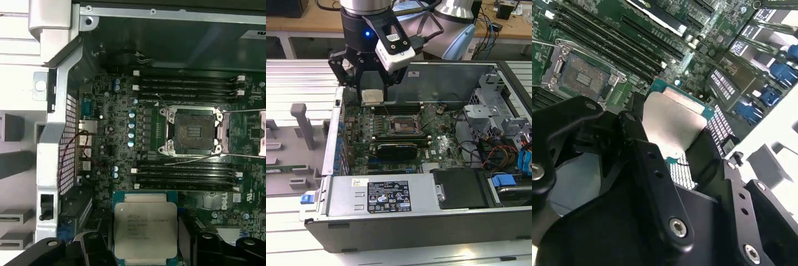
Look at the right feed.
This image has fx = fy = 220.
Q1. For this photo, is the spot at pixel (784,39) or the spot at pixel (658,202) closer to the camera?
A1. The spot at pixel (658,202).

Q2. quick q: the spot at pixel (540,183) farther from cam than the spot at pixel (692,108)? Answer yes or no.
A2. No.

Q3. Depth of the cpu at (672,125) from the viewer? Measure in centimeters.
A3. 14.2 cm.

